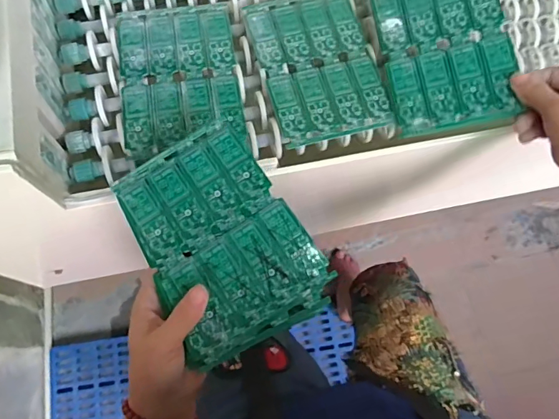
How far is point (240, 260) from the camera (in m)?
0.371
